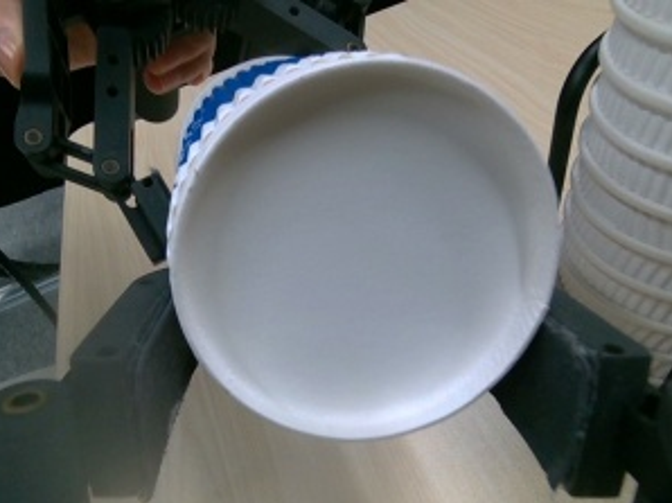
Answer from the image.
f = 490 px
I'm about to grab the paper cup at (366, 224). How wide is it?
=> 5.9 cm
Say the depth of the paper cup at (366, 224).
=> 7.6 cm
